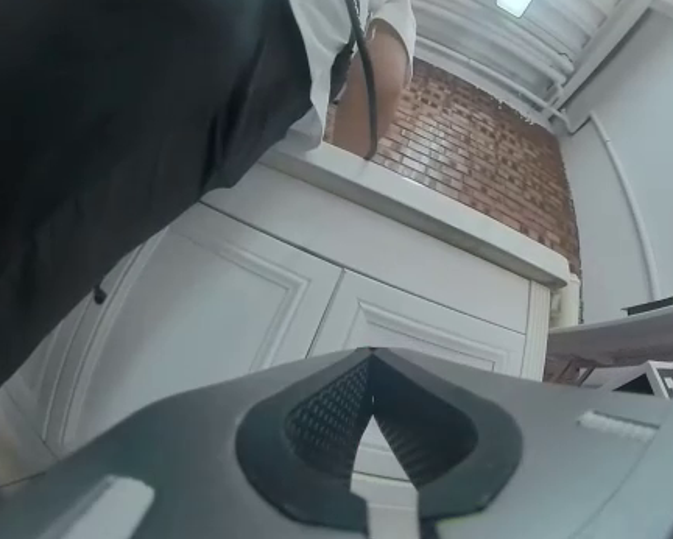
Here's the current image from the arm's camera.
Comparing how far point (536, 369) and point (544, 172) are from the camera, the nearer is point (536, 369).
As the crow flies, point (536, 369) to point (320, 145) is 46.7 cm.
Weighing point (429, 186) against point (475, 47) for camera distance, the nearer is point (429, 186).
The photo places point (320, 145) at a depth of 29.9 cm.
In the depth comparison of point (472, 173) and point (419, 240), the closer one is point (419, 240).
